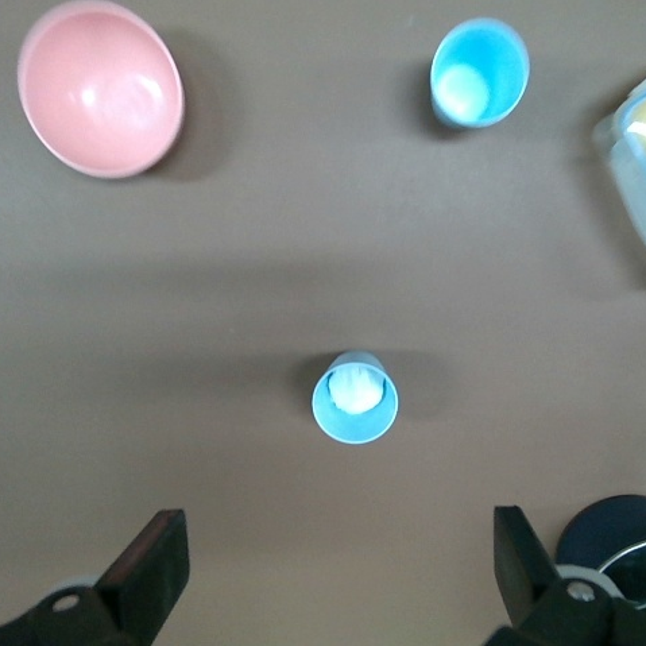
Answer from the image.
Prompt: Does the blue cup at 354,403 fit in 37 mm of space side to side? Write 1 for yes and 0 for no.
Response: 0

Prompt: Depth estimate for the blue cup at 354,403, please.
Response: The z-distance from the camera to the blue cup at 354,403 is 52.6 cm.

